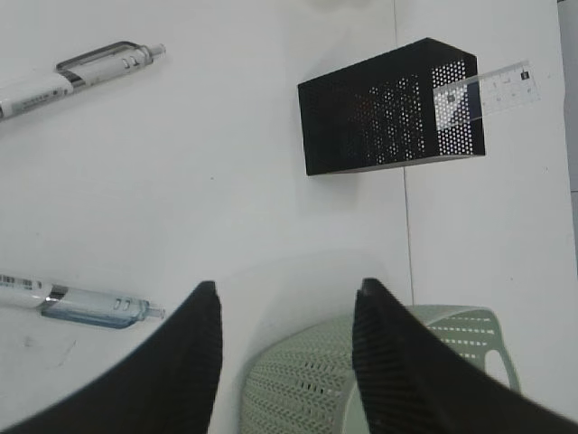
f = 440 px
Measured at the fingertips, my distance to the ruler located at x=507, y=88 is 26.0 centimetres.
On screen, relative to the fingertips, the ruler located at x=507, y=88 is higher.
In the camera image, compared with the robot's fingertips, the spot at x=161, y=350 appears lower.
